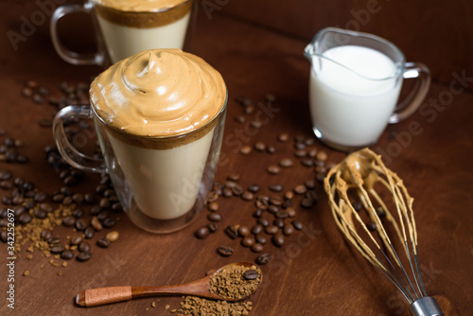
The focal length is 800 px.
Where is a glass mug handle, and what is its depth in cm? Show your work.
Pixel: (68, 147)
Edge pixels: (63, 108), (85, 170)
Apparent span = sqrt((85 - 63)^2 + (170 - 108)^2) = 66 px
Real span: about 4.5 cm
Depth = focal length * real span / apparent span = 800 * 4.5 / 66 = 54.5 cm
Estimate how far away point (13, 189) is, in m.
0.579
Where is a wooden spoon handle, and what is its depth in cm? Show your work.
Pixel: (103, 296)
Edge pixels: (76, 300), (131, 292)
Apparent span = sqrt((131 - 76)^2 + (300 - 292)^2) = 56 px
Real span: about 3.6 cm
Depth = focal length * real span / apparent span = 800 * 3.6 / 56 = 51.4 cm
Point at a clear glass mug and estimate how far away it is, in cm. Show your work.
Pixel: (151, 167)
Edge pixels: (55, 137), (210, 188)
Apparent span = sqrt((210 - 55)^2 + (188 - 137)^2) = 163 px
Real span: about 10.9 cm
Depth = focal length * real span / apparent span = 800 * 10.9 / 163 = 53.5 cm
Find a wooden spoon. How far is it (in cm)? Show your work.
Pixel: (153, 290)
Edge pixels: (76, 300), (261, 277)
Apparent span = sqrt((261 - 76)^2 + (300 - 277)^2) = 186 px
Real span: about 12.0 cm
Depth = focal length * real span / apparent span = 800 * 12.0 / 186 = 51.6 cm
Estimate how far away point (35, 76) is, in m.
0.685
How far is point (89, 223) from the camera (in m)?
0.562
